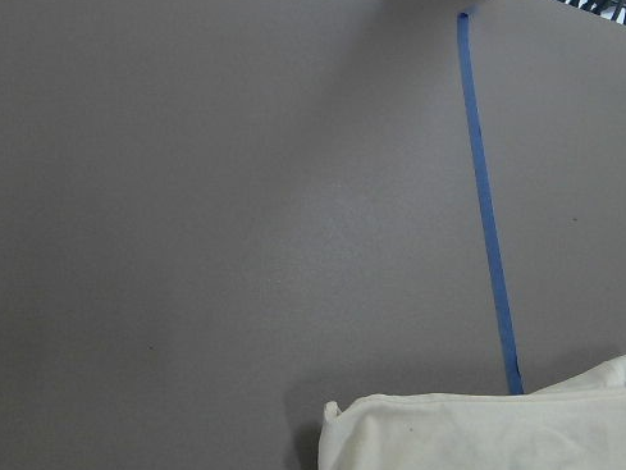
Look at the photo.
**How far do you reckon point (603, 215) is from point (263, 258)?
a) 1010 millimeters
b) 511 millimeters
c) 258 millimeters**
c) 258 millimeters

**What depth would a depth sensor at the camera report for point (149, 80)?
a) 825 millimeters
b) 518 millimeters
c) 325 millimeters**
c) 325 millimeters

**Estimate how far from the lens point (441, 179) is.
a) 376 millimeters
b) 614 millimeters
c) 1641 millimeters
d) 1004 millimeters**
a) 376 millimeters

**Let me know the depth of point (263, 258).
a) 504 millimeters
b) 308 millimeters**
b) 308 millimeters

